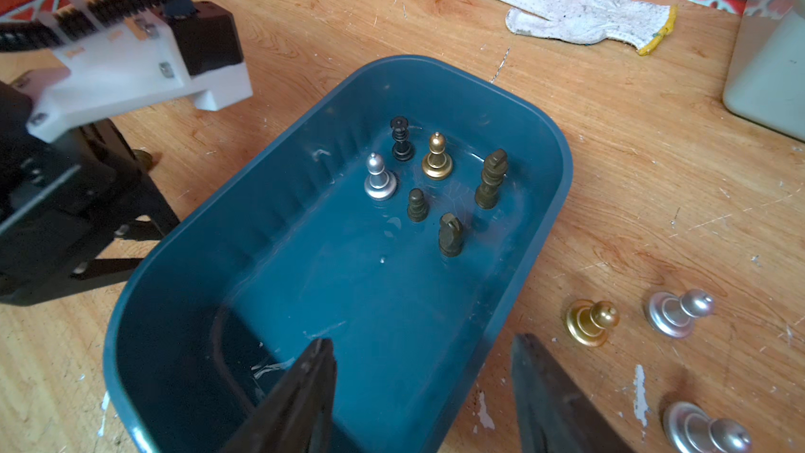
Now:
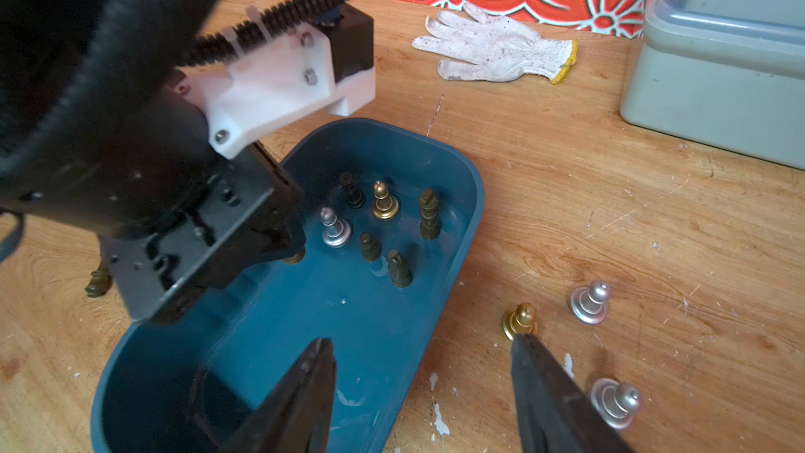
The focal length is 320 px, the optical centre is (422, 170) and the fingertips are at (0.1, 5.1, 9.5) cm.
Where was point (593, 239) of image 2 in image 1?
[677, 240]
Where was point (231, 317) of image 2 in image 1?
[258, 256]
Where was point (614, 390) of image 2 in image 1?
[708, 423]
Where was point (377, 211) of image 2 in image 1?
[428, 167]
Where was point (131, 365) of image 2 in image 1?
[145, 298]
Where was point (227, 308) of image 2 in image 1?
[256, 246]
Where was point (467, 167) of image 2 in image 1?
[552, 133]
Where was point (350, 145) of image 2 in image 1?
[408, 88]
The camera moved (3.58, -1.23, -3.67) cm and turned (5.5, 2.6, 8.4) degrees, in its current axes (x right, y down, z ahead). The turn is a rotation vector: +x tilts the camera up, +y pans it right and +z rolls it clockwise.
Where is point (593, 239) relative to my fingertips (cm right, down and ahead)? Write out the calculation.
Match in image 1: (677, 240)
Lens distortion: small
Corrected for the turn = (677, 240) rotated by (-5.5, -2.6, -8.4) degrees = (668, 233)
Disparity in x = 668 - 593 = 75 px
Pixels from centre = 668 - 422 = 246 px
Depth = (focal length · move right - pixels from centre · move ahead) / disparity = (320 · 3.58 - 246 · (-3.67)) / 75 = (1145.6 - (-902.82)) / 75 = 2048.42 / 75 = 27.3 cm
Right of the camera ≈ 14.6 cm
Down from the camera ≈ 5.5 cm
From the fingertips = (right, down, depth) - fingertips = (14.6, 5.5, 27.3) - (0.1, 5.1, 9.5) = (14.5, 0.4, 17.8) cm
Between the fingers? no
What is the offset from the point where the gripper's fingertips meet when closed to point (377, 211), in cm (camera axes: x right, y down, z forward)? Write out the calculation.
Match in image 1: (428, 167)
Lens distortion: small
Corrected for the turn = (428, 167) rotated by (-5.5, -2.6, -8.4) degrees = (415, 198)
Disparity in x = 415 - 377 = 38 px
Pixels from centre = 415 - 422 = -7 px
Depth = (focal length · move right - pixels from centre · move ahead) / disparity = (320 · 3.58 - (-7) · (-3.67)) / 38 = (1145.6 - 25.69) / 38 = 1119.91 / 38 = 29.5 cm
Right of the camera ≈ -4.1 cm
Down from the camera ≈ 3.5 cm
From the fingertips = (right, down, depth) - fingertips = (-4.1, 3.5, 29.5) - (0.1, 5.1, 9.5) = (-4.2, -1.6, 20.0) cm
Between the fingers? no
